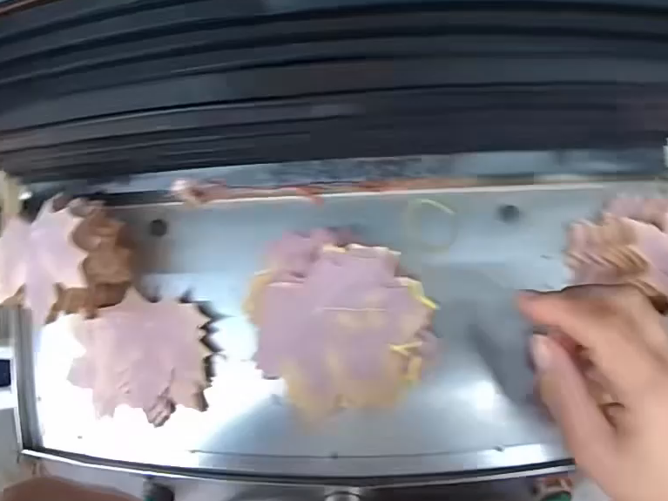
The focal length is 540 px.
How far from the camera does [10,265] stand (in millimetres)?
319

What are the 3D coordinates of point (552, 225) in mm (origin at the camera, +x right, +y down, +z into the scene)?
(148, -17, 345)

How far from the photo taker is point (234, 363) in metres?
0.360

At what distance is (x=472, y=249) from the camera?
35.8 centimetres

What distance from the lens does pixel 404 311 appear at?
30.9cm

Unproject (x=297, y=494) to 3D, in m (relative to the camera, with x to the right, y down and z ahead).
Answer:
(-0.039, 0.206, 0.425)

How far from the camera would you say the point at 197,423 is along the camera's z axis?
0.360 meters

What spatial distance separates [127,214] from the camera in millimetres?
375

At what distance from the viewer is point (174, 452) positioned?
365mm

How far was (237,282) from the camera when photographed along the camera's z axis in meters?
0.375

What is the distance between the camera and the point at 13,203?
1.191 feet
